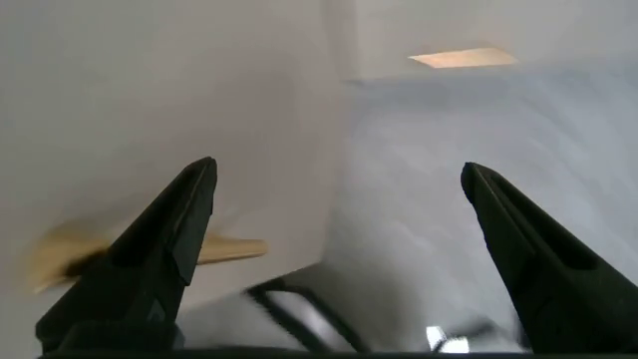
In this photo, of the spot at x=279, y=310 and the spot at x=386, y=149, the one closer to the camera is the spot at x=279, y=310.
The spot at x=399, y=252 has a depth from the camera of 73 centimeters.
The spot at x=397, y=301 is at a depth of 71 centimeters.
